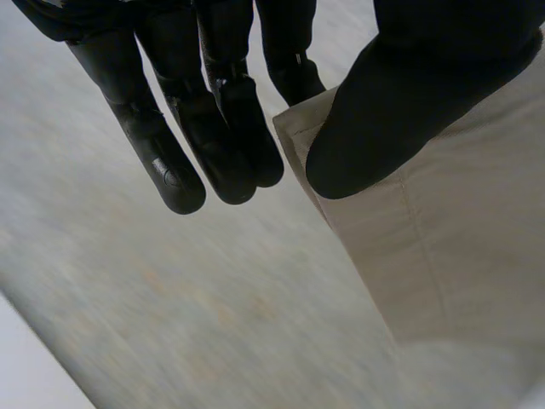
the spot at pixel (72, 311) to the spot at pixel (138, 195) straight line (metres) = 0.247
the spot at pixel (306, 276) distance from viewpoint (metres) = 0.581
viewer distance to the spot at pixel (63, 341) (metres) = 0.613
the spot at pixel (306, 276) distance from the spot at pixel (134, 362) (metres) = 0.342
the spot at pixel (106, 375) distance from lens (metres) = 0.592
